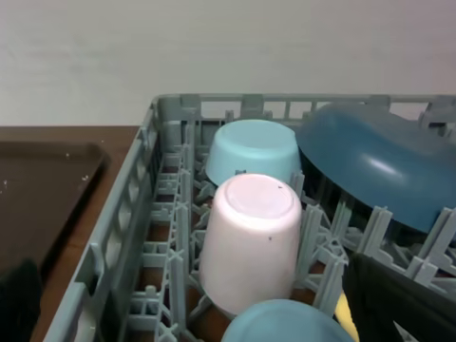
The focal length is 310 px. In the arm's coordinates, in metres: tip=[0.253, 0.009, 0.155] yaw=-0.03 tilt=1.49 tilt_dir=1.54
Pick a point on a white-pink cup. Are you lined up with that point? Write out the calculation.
White-pink cup: at (251, 240)
Where the gripper would land if it went straight down: below the image
Error right in the image: about 0.037 m
Error up in the image: about 0.075 m
Image right, in the arm's axes = (cos(yaw), sin(yaw)) = (cos(-0.03), sin(-0.03)) = (1.000, -0.030)
Image up, in the arm's axes = (-sin(yaw), cos(yaw)) = (0.030, 1.000)
Move = error right * image right + error up * image up = 0.037 * (1.000, -0.030) + 0.075 * (0.030, 1.000) = (0.039, 0.074) m
Goal = tip + move = (0.253, 0.009) + (0.039, 0.074) = (0.292, 0.083) m
Length of the move = sqrt(0.039^2 + 0.074^2) = 0.084 m
Lined up (within 0.02 m)? 0.084 >= 0.02, so no
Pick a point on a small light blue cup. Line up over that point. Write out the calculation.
Small light blue cup: at (253, 148)
Where the gripper would land if it went straight down: below the image
Error right in the image: about 0.065 m
Error up in the image: about 0.227 m
Image right, in the arm's axes = (cos(yaw), sin(yaw)) = (cos(-0.03), sin(-0.03)) = (1.000, -0.030)
Image up, in the arm's axes = (-sin(yaw), cos(yaw)) = (0.030, 1.000)
Move = error right * image right + error up * image up = 0.065 * (1.000, -0.030) + 0.227 * (0.030, 1.000) = (0.072, 0.225) m
Goal = tip + move = (0.253, 0.009) + (0.072, 0.225) = (0.325, 0.234) m
Length of the move = sqrt(0.072^2 + 0.225^2) = 0.236 m
Already lined up (within 0.02 m)? 0.236 >= 0.02, so no
